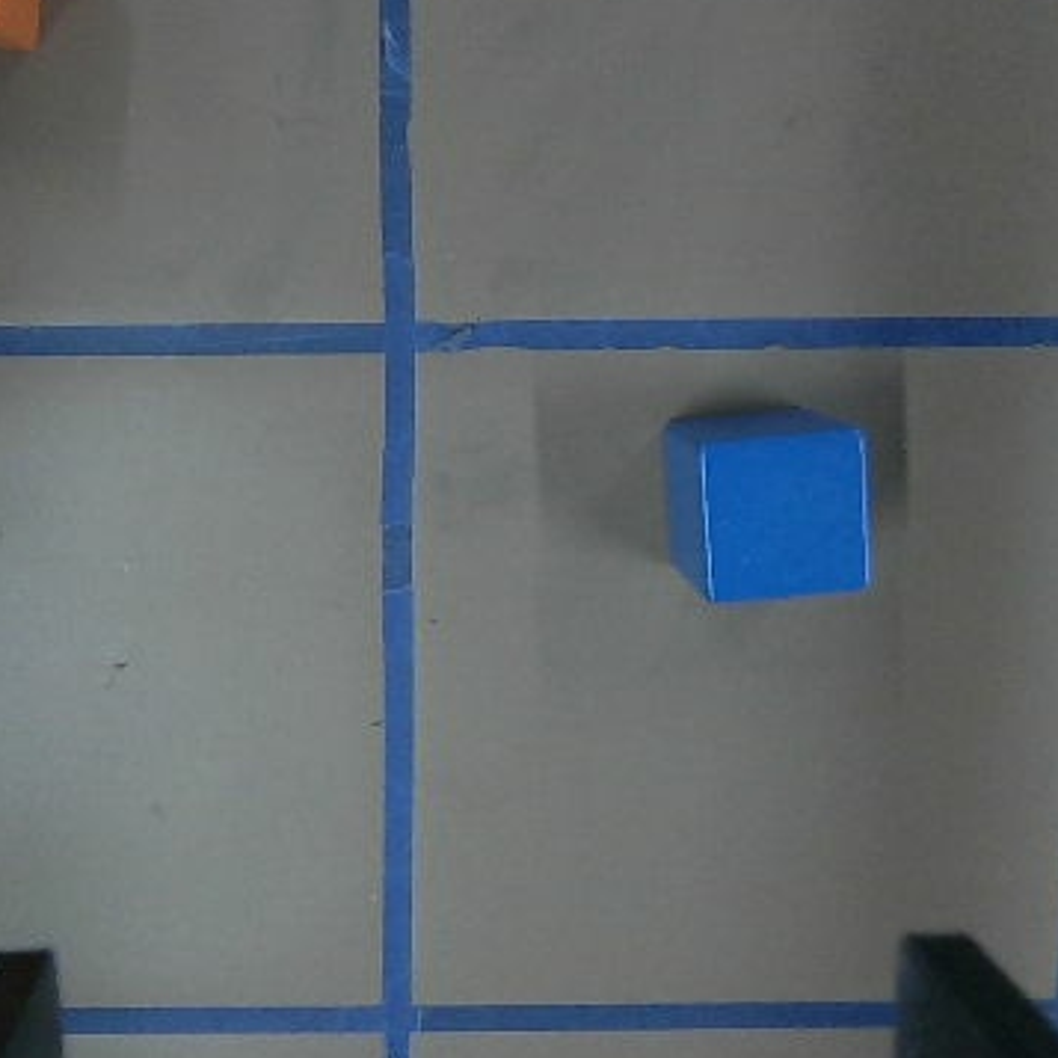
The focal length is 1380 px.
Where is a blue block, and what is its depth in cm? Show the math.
Pixel: (766, 490)
Opposite edges: (668, 510), (866, 499)
Size in pixels = √((866 − 668)² + (510 − 499)²) = 198 px
Physical size ≈ 6.0 cm
Distance = focal length × physical size / size in pixels = 1380 × 6.0 / 198 = 41.8 cm
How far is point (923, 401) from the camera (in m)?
0.448
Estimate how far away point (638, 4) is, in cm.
42.8
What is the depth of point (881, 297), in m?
0.443
